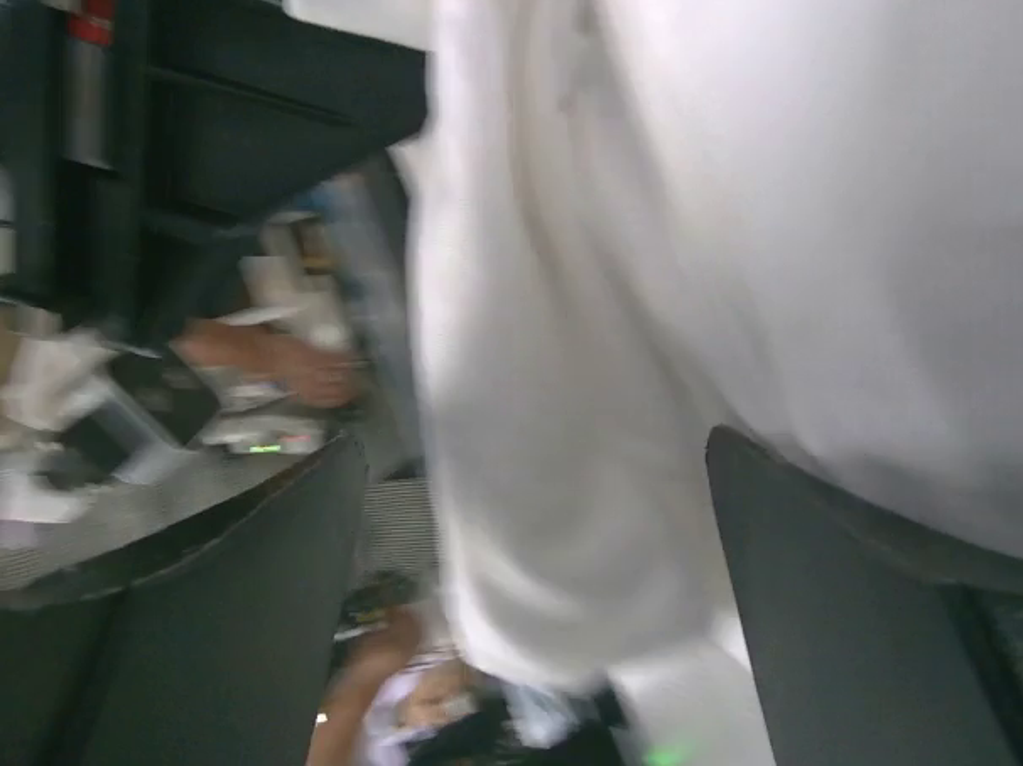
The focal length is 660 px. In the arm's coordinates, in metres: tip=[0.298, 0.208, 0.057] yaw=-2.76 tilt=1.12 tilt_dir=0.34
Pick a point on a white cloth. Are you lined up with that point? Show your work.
White cloth: pixel (760, 193)
Going straight down, the gripper lands at: (673, 384)
Error right in the picture ≈ 0.007 m
Error up in the picture ≈ 0.057 m
Picture right, in the arm's axes = (cos(yaw), sin(yaw)) = (cos(-2.76), sin(-2.76)) = (-0.928, -0.372)
Picture up, in the arm's axes = (-sin(yaw), cos(yaw)) = (0.372, -0.928)
Move = error right × picture right + error up × picture up = 0.007 × (-0.928, -0.372) + 0.057 × (0.372, -0.928) = (0.015, -0.056) m
Target = tip + move = (0.298, 0.208) + (0.015, -0.056) = (0.313, 0.152) m
Distance to move = √(0.015² + (-0.056)²) = 0.058 m
Lined up (within 0.02 m)? 0.058 ≥ 0.02, so no
